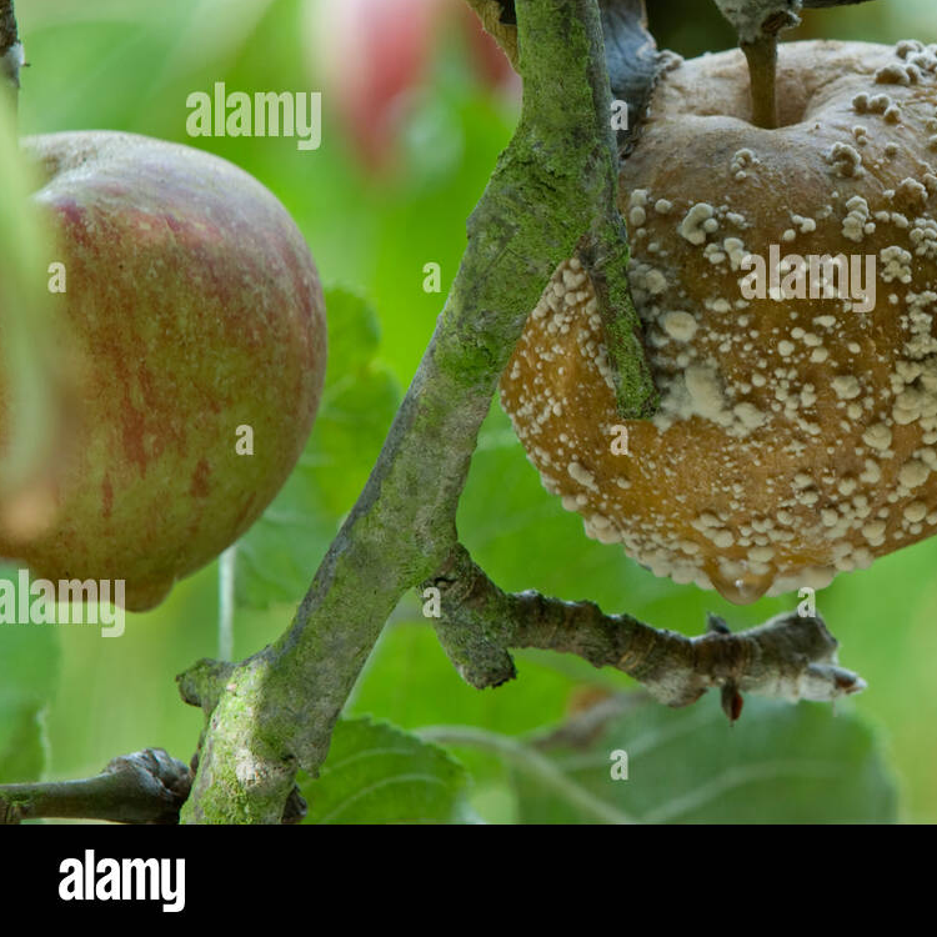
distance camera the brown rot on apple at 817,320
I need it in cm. Around 24.6 cm.
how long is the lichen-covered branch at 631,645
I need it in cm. Around 4.4 cm.
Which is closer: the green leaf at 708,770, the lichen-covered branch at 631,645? The lichen-covered branch.
